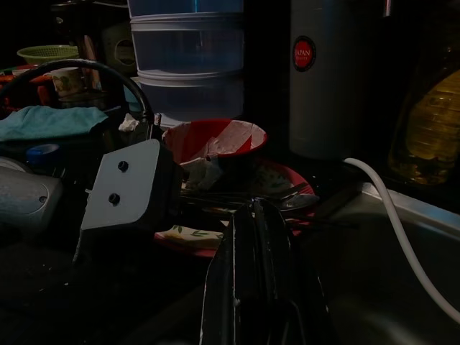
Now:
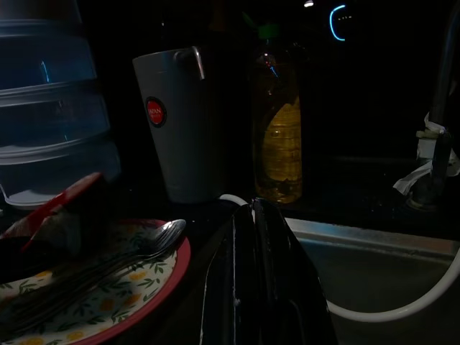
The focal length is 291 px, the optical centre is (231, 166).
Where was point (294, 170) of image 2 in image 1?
[448, 149]
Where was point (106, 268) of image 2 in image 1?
[229, 197]
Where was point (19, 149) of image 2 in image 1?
[162, 72]
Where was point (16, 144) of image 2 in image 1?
[161, 67]
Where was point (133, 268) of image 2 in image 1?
hidden
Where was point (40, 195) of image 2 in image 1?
[171, 119]
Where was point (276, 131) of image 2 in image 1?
[440, 97]
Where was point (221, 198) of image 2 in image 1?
[345, 160]
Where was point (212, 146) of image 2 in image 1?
[353, 102]
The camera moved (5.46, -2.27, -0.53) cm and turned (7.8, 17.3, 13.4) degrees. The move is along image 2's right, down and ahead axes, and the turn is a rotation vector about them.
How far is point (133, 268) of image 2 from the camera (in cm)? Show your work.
In image 1: hidden, so can't triangulate
Estimated depth: about 33.0 cm
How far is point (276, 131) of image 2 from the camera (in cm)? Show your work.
In image 1: (440, 97)
Lens distortion: small
With the camera's turn undone = (440, 97) rotated by (-7.8, -17.3, -13.4) degrees = (312, 115)
Shift in x = 312 - 276 = 36 px
Pixels from centre = 312 - 231 = 81 px
Depth = (focal length * move right - pixels from centre * move ahead) / shift = (291 * 5.46 - 81 * (-0.53)) / 36 = (1588.86 - (-42.93)) / 36 = 1631.79 / 36 = 45.3 cm
